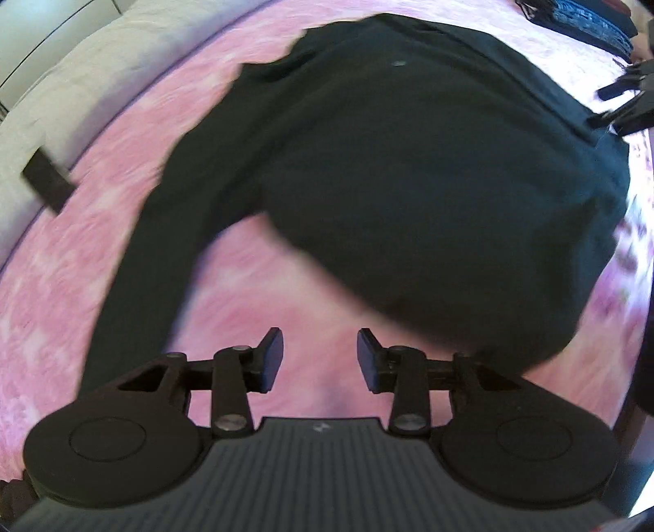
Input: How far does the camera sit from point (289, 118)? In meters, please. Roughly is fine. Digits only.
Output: 0.34
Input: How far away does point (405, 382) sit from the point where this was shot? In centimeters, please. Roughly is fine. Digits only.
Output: 8
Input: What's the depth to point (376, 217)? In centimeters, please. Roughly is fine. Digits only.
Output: 28
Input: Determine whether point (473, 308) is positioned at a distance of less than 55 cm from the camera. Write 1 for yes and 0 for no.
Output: 1
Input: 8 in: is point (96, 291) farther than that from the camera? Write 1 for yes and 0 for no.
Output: 1
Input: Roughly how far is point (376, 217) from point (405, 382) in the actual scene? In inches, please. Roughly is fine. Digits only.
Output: 9
